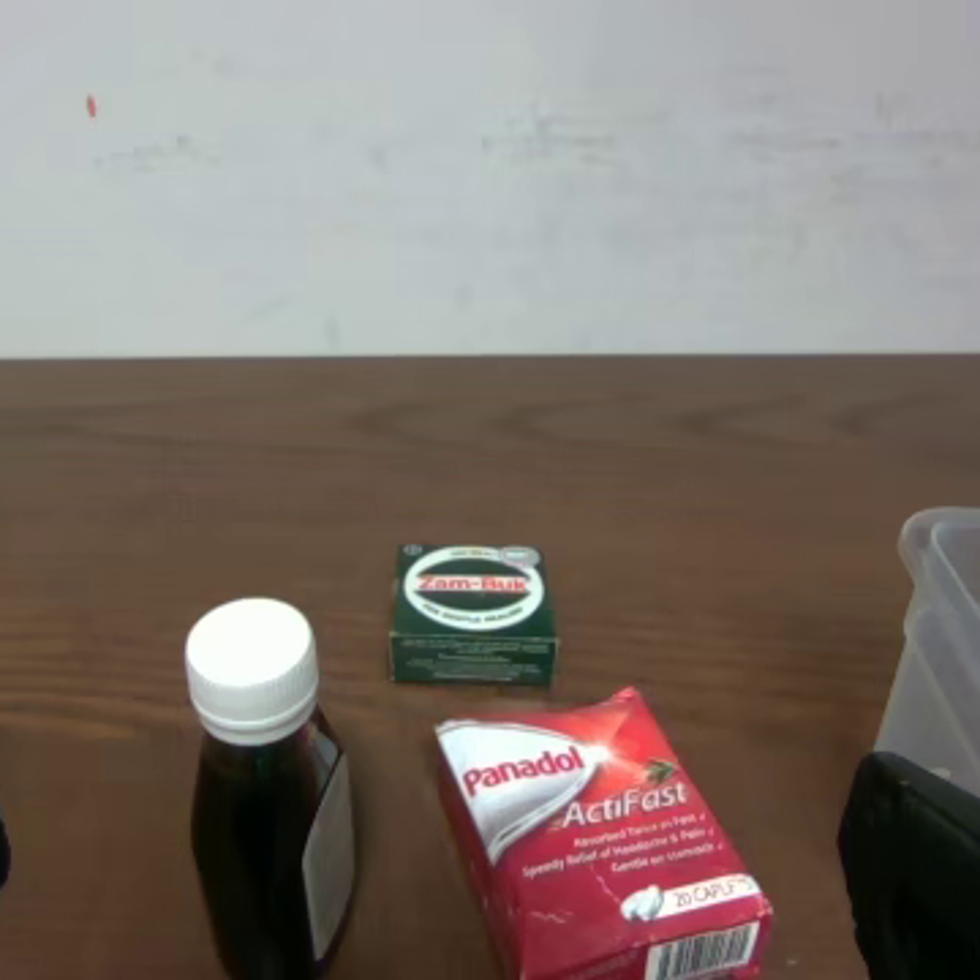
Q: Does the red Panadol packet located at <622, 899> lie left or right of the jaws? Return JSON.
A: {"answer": "right"}
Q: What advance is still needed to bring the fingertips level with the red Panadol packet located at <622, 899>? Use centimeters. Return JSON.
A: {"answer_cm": 8.7}
